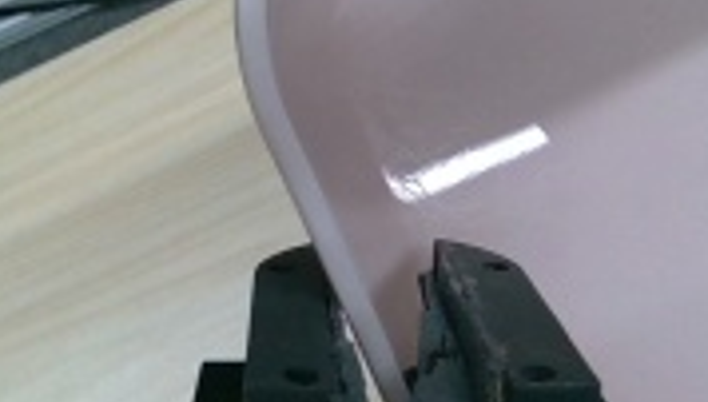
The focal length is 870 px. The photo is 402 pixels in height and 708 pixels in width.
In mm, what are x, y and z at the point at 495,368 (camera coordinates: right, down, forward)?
(14, 16, 84)

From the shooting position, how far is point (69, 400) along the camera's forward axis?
0.912 ft

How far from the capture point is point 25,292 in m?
0.296

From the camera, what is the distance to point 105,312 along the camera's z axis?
0.292 meters

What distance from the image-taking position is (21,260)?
0.301 m

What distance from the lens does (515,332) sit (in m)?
0.089

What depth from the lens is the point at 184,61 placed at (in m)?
0.338

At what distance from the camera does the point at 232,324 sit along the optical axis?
0.288m

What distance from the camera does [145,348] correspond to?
0.285 metres

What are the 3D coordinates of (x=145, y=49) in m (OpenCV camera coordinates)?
(-0.082, -0.059, 0.341)

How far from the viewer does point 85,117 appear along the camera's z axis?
1.076 feet

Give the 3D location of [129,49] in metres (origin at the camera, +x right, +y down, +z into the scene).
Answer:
(-0.089, -0.059, 0.342)
